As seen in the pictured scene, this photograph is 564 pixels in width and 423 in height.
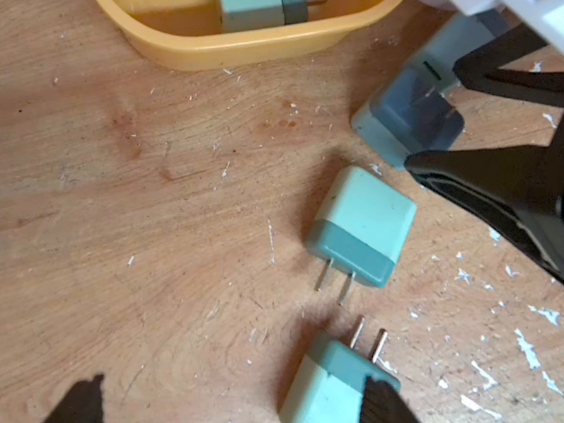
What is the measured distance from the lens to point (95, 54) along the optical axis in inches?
9.72

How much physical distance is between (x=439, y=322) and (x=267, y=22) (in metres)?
0.176

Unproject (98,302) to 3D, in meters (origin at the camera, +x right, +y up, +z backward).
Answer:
(-0.093, -0.042, -0.240)

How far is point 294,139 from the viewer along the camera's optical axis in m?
0.269

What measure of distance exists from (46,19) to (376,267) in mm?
216

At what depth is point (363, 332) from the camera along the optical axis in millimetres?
268

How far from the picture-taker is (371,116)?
24.8 cm

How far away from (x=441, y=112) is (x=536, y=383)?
0.489 feet

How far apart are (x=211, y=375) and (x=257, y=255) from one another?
0.060m

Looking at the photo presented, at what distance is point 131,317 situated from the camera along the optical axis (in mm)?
243

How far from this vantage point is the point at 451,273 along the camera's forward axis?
0.282m

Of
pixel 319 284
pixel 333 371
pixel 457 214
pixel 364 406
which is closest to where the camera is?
pixel 364 406

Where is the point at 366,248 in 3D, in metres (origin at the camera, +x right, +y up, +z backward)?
(0.040, -0.015, -0.245)

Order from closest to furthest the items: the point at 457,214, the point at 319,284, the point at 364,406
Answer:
the point at 364,406, the point at 319,284, the point at 457,214

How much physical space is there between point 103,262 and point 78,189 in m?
0.038

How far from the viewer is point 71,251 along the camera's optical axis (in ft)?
0.782

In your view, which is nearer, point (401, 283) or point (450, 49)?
point (450, 49)

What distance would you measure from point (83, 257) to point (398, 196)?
16.2 cm

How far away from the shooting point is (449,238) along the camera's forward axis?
28.3cm

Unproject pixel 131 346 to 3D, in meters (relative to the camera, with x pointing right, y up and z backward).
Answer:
(-0.076, -0.062, -0.242)

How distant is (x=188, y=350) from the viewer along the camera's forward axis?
0.814ft

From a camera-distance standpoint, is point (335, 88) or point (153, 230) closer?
point (153, 230)
